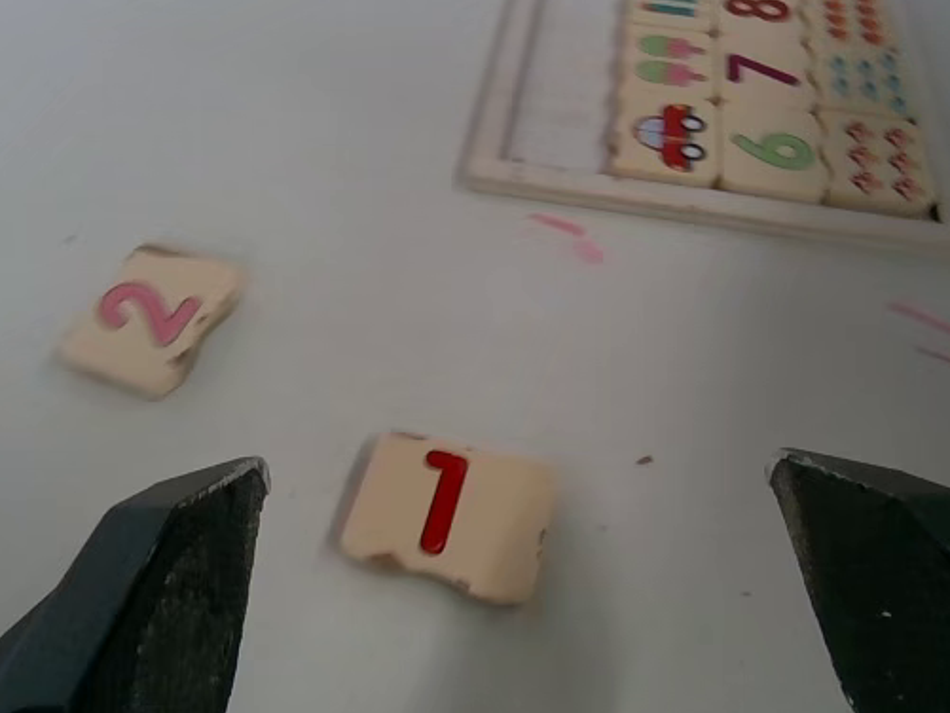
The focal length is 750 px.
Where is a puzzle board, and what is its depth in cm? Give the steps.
Location: (740, 88)
Edge pixels: (498, 43), (937, 107)
Span in the image = √((937 − 498)² + (107 − 43)²) = 444 px
Physical span ≈ 13.2 cm
Distance from the camera = focal length × physical span ÷ span in the image = 750 × 13.2 ÷ 444 = 22.3 cm
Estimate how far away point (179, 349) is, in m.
0.158
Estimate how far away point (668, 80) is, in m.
0.215
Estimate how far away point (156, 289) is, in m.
0.167
